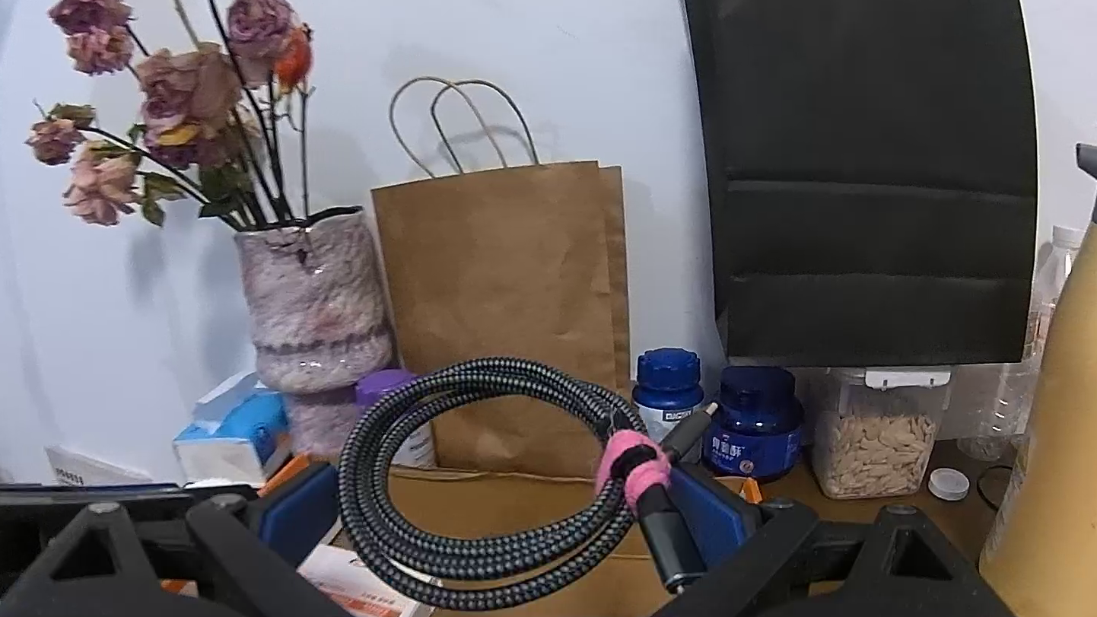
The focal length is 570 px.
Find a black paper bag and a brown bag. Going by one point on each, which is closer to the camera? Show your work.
Black paper bag: pixel (863, 63), depth ≈ 28.7 cm
Brown bag: pixel (503, 259), depth ≈ 43.7 cm
Depths: 28.7 < 43.7
Closer: black paper bag
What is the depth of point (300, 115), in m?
0.514
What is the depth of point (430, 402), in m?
0.166
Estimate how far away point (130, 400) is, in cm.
75.4
